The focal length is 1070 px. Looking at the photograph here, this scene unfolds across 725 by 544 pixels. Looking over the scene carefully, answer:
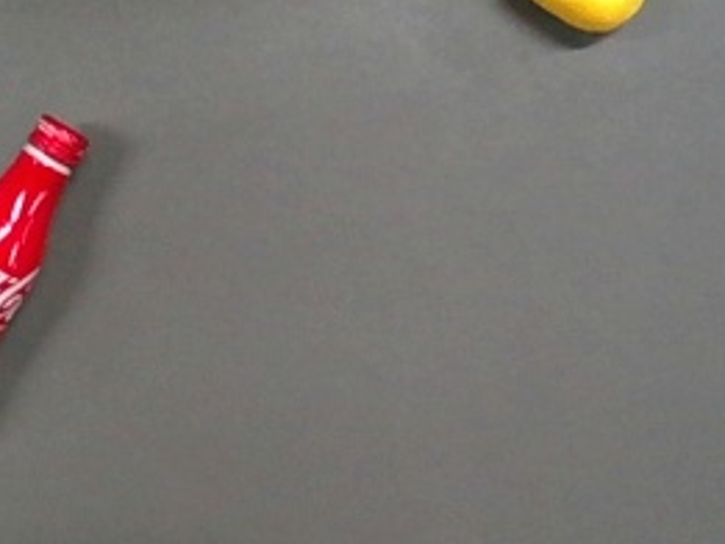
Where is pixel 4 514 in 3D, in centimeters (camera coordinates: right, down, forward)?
(-20.6, 14.0, 59.8)

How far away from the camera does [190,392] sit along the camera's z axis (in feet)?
1.979

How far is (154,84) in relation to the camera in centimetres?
58.8

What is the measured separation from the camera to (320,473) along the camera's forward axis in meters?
0.615

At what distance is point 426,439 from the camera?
0.619m

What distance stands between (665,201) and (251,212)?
0.236m

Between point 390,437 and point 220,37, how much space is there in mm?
243

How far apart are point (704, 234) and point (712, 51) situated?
10.3cm

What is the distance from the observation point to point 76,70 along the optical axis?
58.3 centimetres

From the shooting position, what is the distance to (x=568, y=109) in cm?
61.2

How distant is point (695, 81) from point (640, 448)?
8.38 inches

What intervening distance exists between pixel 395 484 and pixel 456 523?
0.044 metres

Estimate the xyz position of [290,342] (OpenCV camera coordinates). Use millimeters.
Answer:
(-41, 41, 607)

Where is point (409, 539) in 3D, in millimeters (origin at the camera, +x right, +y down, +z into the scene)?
(28, 158, 623)

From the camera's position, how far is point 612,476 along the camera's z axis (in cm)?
63.2

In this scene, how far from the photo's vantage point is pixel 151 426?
60.2 cm

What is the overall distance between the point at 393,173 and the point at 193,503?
0.221 m

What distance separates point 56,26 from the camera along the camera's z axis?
22.85 inches
